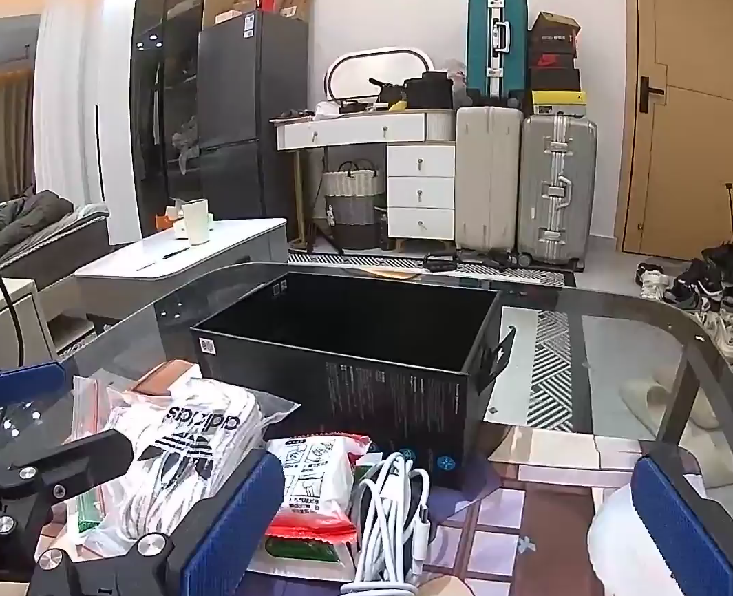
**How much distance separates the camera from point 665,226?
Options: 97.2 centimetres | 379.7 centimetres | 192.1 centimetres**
192.1 centimetres

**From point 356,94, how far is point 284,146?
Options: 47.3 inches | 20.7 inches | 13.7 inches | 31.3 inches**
20.7 inches

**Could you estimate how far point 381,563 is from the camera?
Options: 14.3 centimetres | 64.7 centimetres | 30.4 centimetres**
14.3 centimetres

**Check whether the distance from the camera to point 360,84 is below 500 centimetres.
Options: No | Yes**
Yes

